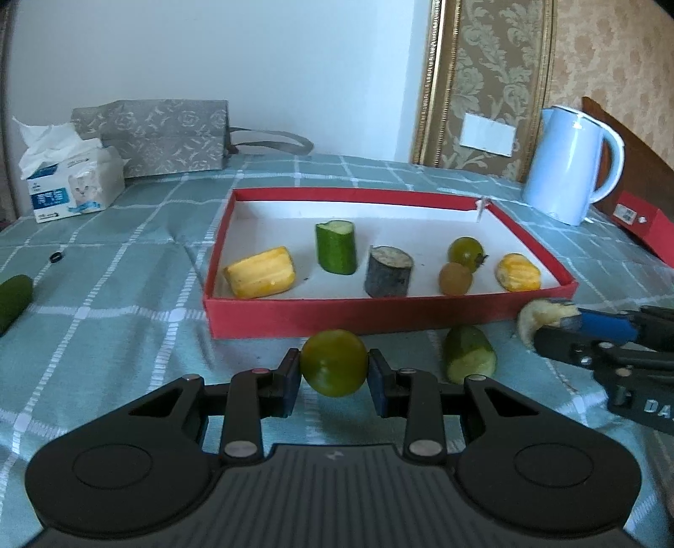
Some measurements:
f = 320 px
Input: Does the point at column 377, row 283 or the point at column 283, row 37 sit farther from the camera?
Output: the point at column 283, row 37
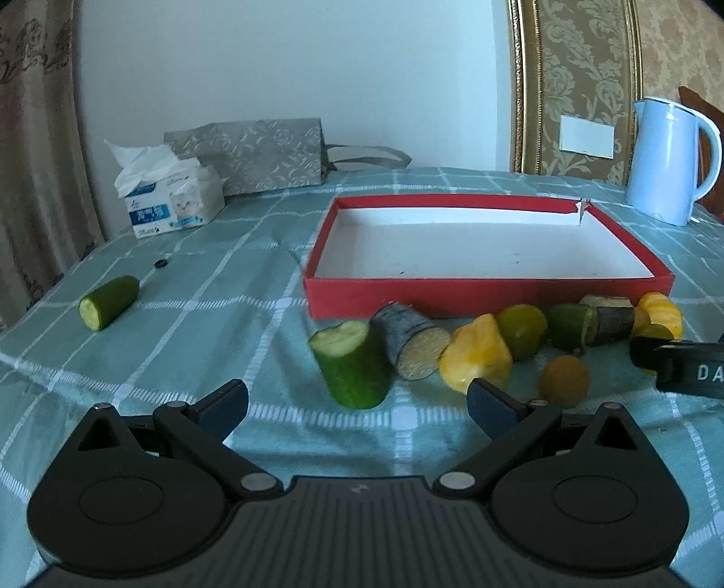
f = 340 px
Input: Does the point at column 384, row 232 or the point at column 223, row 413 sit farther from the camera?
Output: the point at column 384, row 232
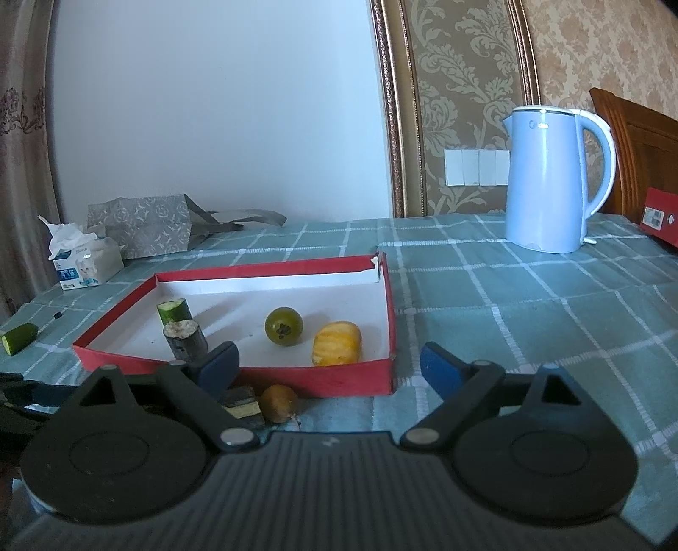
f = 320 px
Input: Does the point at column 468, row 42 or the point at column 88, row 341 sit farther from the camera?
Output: the point at column 468, row 42
